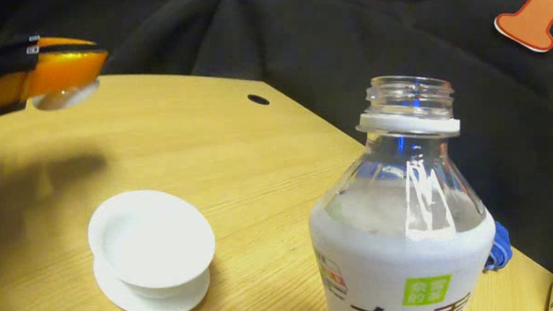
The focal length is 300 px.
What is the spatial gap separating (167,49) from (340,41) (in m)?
0.483

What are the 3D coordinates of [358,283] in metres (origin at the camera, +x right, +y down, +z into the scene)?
(0.018, 0.034, 0.061)

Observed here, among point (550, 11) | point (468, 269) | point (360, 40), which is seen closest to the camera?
point (468, 269)

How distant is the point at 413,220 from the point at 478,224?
1.8 centimetres

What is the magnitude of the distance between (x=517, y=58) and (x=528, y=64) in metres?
0.023

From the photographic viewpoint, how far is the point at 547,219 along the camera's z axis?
12.76 inches

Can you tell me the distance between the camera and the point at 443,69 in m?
0.448

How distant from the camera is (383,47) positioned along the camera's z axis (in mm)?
524

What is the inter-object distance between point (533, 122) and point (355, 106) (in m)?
0.359

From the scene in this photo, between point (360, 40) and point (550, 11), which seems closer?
point (550, 11)

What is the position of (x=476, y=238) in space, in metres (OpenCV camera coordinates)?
(0.045, 0.022, 0.054)

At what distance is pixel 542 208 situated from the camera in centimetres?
33.0

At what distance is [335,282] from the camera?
0.067 meters

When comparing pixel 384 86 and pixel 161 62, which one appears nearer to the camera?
pixel 384 86

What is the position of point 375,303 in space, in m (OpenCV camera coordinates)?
(0.022, 0.040, 0.060)

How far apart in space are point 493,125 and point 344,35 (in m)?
0.380

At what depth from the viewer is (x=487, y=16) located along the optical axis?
0.366m

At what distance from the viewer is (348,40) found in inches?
23.02

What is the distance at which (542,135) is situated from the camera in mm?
324

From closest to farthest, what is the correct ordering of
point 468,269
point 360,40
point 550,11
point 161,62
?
1. point 468,269
2. point 550,11
3. point 360,40
4. point 161,62

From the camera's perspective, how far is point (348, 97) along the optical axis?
614 mm

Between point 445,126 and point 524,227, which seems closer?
point 445,126

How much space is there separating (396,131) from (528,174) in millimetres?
468
